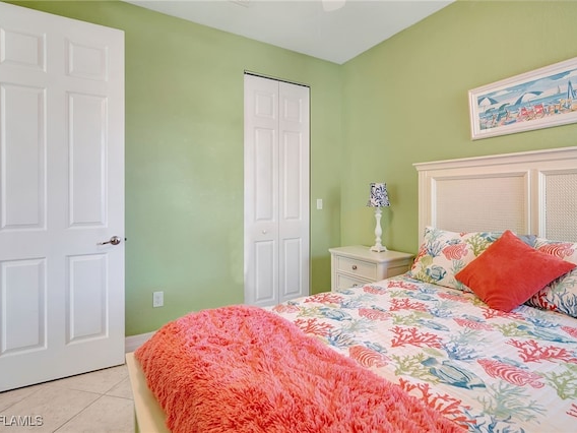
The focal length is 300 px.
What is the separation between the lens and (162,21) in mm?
2471

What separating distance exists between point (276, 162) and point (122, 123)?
1372mm

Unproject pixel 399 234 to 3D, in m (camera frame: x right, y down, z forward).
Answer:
(1.02, 0.16, 2.73)

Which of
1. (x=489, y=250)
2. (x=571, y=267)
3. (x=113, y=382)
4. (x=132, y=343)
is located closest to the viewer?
(x=571, y=267)

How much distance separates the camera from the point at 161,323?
2519 millimetres

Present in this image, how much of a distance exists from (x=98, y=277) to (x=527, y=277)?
8.36 ft

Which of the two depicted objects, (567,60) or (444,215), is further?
(444,215)

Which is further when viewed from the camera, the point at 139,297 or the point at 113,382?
the point at 139,297

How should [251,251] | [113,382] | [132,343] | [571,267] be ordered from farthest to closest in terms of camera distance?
[251,251]
[132,343]
[113,382]
[571,267]

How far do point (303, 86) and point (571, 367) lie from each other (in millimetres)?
3012

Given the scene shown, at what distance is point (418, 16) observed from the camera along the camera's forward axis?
2.46 m

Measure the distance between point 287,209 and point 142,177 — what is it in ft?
4.47

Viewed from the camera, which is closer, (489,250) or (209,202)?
(489,250)

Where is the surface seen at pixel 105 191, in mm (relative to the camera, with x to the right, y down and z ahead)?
(-1261, -172, 2119)

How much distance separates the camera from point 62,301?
6.57ft

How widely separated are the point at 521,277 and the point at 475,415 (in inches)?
39.0

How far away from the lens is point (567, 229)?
166 cm

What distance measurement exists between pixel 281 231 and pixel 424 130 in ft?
5.24

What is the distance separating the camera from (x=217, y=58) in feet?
8.88

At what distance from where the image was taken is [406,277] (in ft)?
6.55

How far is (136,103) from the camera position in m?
2.38

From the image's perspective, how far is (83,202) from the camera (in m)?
2.06

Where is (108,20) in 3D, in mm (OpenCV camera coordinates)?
(-1341, -1459, 2292)
